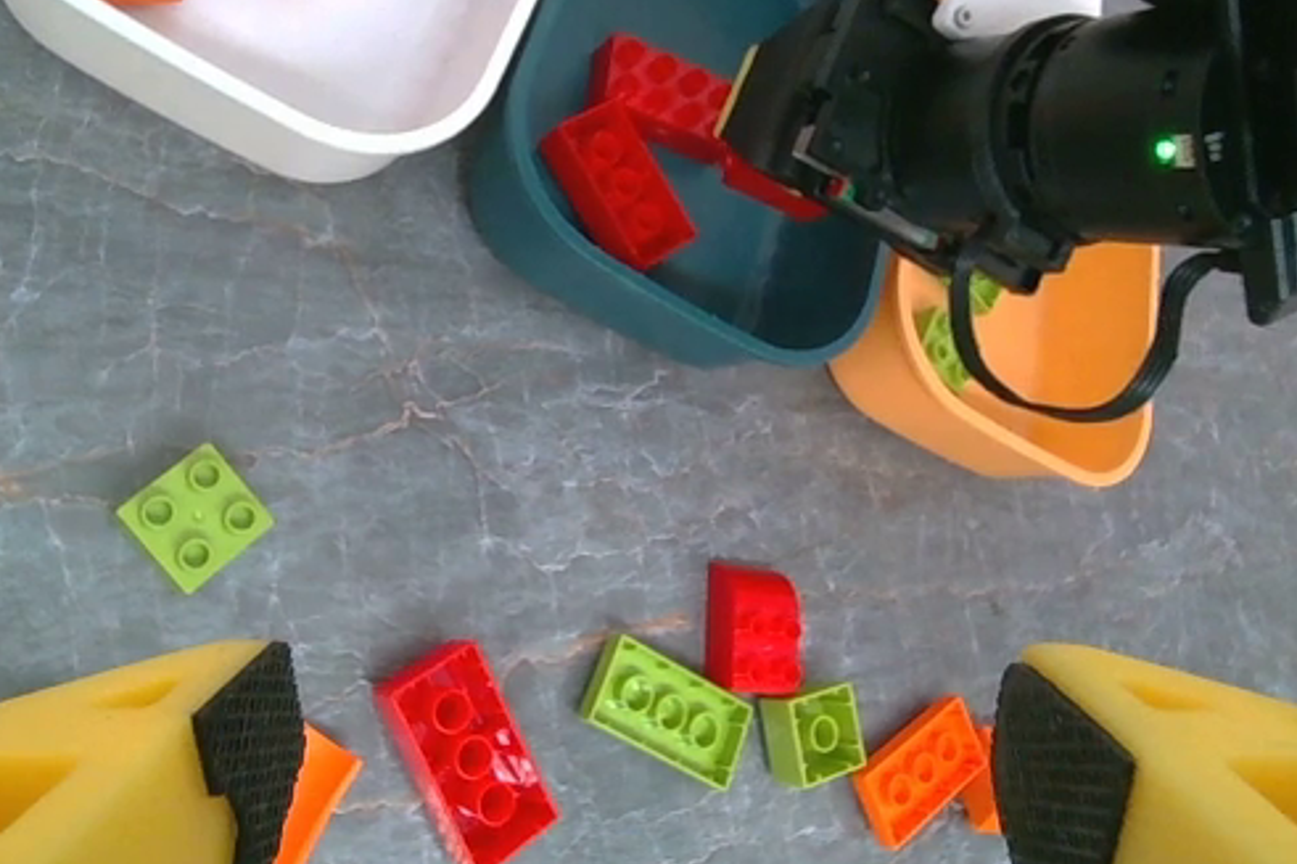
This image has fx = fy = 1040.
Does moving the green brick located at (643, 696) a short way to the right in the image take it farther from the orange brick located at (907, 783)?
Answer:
No
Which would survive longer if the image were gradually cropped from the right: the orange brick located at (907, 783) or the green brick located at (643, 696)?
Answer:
The green brick
